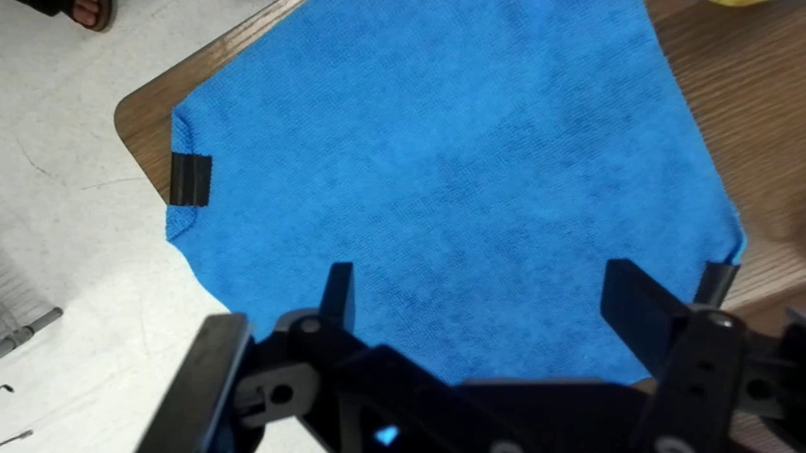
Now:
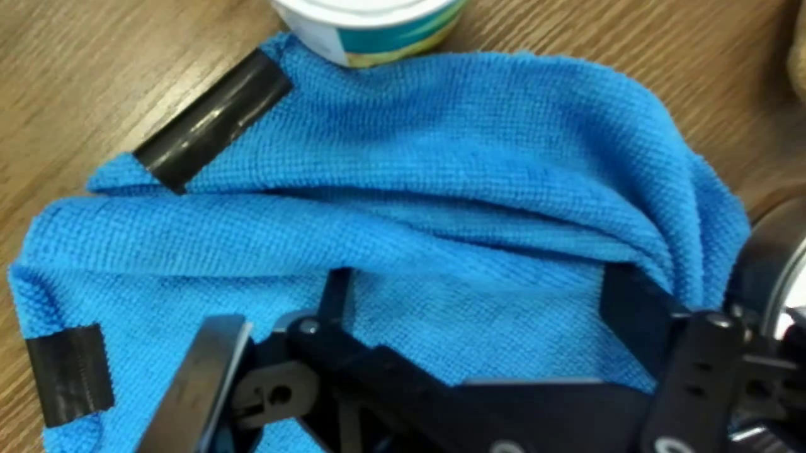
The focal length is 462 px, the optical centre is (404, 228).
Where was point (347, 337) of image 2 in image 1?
on the gripper
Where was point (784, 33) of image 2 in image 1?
out of view
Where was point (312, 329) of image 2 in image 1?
on the gripper
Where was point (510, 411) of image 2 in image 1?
on the gripper
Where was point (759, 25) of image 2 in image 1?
out of view
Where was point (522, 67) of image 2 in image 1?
out of view
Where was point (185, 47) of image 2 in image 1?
out of view
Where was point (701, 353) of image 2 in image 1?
on the gripper
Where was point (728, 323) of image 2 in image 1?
on the gripper
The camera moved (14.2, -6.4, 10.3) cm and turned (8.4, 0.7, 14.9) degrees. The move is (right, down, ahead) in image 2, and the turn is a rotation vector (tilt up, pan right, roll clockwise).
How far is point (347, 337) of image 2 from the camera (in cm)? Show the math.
In image 1: it moves with the camera, so can't triangulate
Estimated depth ≈ 10.9 cm
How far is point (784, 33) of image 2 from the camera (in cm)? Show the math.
In image 1: out of view, so can't triangulate
Estimated depth ≈ 14.0 cm
